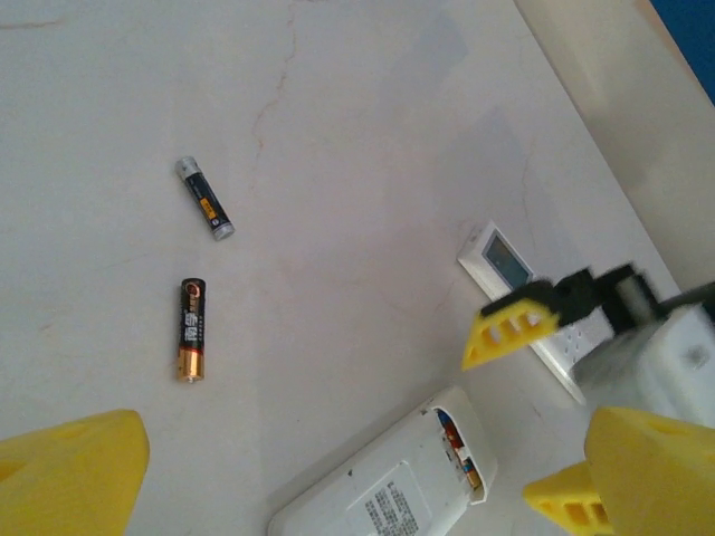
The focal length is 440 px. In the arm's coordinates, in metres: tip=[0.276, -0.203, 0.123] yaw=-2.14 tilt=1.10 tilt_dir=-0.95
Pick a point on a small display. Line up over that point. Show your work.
Small display: pixel (509, 262)
Going straight down, the gripper lands at: (203, 471)
Gap right in the image ≈ 0.198 m
Gap up in the image ≈ 0.152 m
Image right, in the arm's axes = (cos(yaw), sin(yaw)) = (cos(-2.14), sin(-2.14)) = (-0.539, -0.842)
Image up, in the arm's axes = (-sin(yaw), cos(yaw)) = (0.842, -0.539)
Move = gap right * image right + gap up * image up = 0.198 * (-0.539, -0.842) + 0.152 * (0.842, -0.539) = (0.021, -0.249) m
Goal = tip + move = (0.276, -0.203) + (0.021, -0.249) = (0.297, -0.452) m
Length of the move = sqrt(0.021^2 + (-0.249)^2) = 0.250 m
Lined up to begin with (within 0.02 m)? 0.250 >= 0.02, so no
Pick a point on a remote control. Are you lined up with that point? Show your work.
Remote control: pixel (379, 497)
Going straight down, the gripper lands at: (203, 471)
Gap right in the image ≈ 0.072 m
Gap up in the image ≈ -0.007 m
Image right, in the arm's axes = (cos(yaw), sin(yaw)) = (cos(-2.14), sin(-2.14)) = (-0.539, -0.842)
Image up, in the arm's axes = (-sin(yaw), cos(yaw)) = (0.842, -0.539)
Move = gap right * image right + gap up * image up = 0.072 * (-0.539, -0.842) + (-0.007) * (0.842, -0.539) = (-0.045, -0.057) m
Goal = tip + move = (0.276, -0.203) + (-0.045, -0.057) = (0.231, -0.260) m
Length of the move = sqrt((-0.045)^2 + (-0.057)^2) = 0.073 m
Lined up (within 0.02 m)? 0.073 >= 0.02, so no
